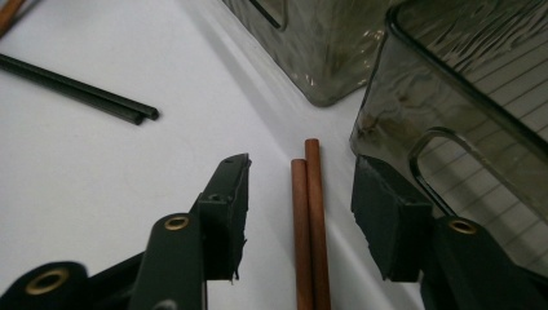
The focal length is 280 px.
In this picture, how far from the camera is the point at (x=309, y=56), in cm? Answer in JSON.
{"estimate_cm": 13.8}
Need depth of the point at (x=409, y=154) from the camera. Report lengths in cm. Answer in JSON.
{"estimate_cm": 10.7}
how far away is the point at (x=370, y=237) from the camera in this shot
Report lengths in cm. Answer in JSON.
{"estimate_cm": 8.4}
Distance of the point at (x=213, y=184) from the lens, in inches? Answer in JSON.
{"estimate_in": 3.1}
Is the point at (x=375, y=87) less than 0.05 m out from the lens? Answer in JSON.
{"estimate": false}
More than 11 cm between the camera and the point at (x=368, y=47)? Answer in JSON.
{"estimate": true}
